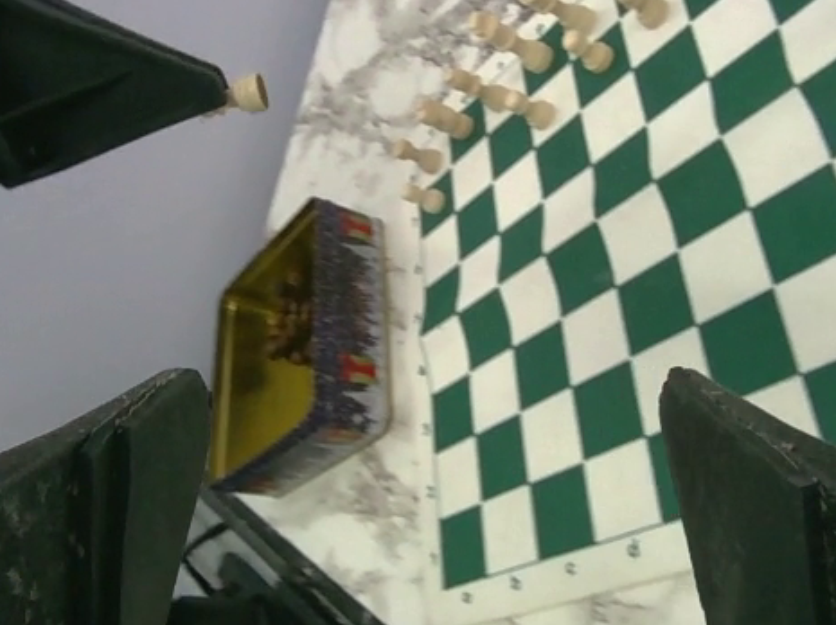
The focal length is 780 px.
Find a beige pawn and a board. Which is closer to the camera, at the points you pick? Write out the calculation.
Beige pawn: pixel (531, 51), depth ≈ 45.2 cm
Board: pixel (781, 221), depth ≈ 30.8 cm
Compare the depths: 30.8 < 45.2
Closer: board
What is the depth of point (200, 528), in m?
0.681
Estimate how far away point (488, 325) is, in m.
0.439
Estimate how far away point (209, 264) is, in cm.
79.1
